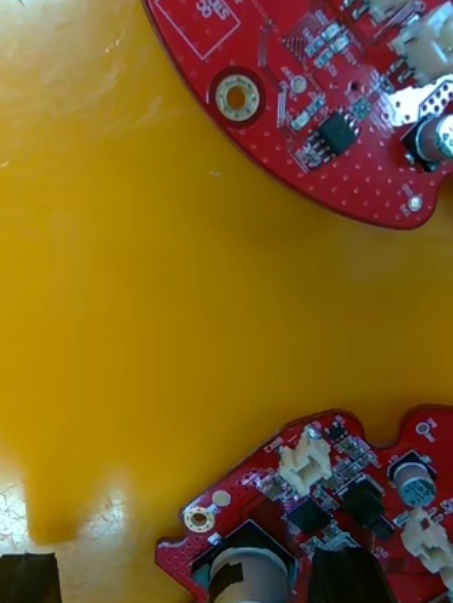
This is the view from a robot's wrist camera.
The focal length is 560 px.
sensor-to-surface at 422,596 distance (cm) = 12
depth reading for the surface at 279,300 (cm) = 10
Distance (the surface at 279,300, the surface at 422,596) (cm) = 7
